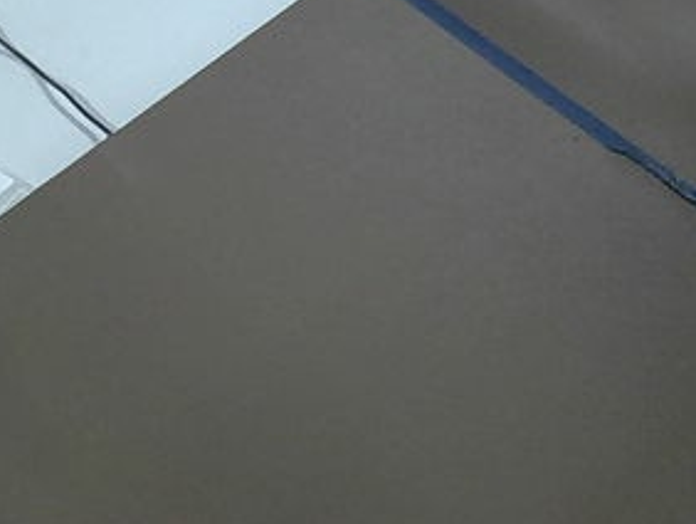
[request] Estimate how far from the lens point (223,260) is. In millimetres, please.
[reply] 584mm
[request] How far off is point (248,468) from whoever took this picture (millimetres)?
[reply] 521mm
[request] Compute the depth of point (122,70) in camera coordinates. In millimetres, please.
[reply] 805mm
[request] Give me the direct distance from point (132,6) to point (97,263). In millimetres, please.
[reply] 309mm
[request] what depth is point (62,468) at
In millimetres, please.
[reply] 528mm
[request] How far away from the viewer does point (497,11) sit (millimetres)?
[reply] 657mm
[request] Seen from the camera, which is farther off, point (132,6) or point (97,263)?
[reply] Point (132,6)
